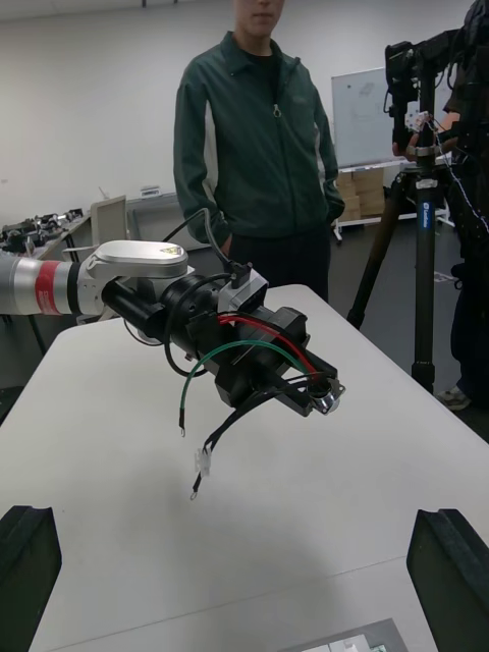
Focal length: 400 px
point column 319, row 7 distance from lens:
13 feet
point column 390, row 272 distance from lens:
11 feet
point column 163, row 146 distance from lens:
14 feet
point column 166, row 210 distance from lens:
15 feet
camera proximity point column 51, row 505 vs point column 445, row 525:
point column 445, row 525
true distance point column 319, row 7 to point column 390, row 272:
10 feet
